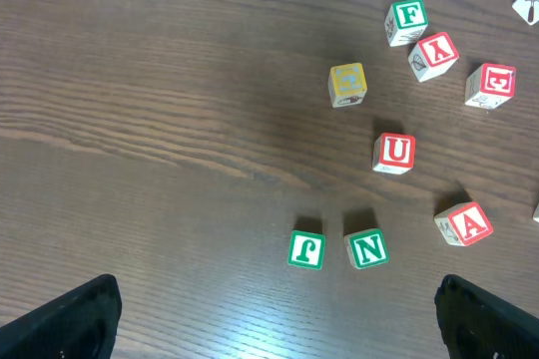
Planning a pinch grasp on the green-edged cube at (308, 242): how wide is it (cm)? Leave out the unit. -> 3.0
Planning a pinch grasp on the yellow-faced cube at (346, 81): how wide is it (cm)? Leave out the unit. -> 3.5
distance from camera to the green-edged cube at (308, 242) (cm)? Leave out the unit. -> 28.6
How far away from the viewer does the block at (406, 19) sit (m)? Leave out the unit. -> 0.315
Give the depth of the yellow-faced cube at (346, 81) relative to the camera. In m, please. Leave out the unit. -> 0.307
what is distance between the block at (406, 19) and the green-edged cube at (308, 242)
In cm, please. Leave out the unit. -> 23.6
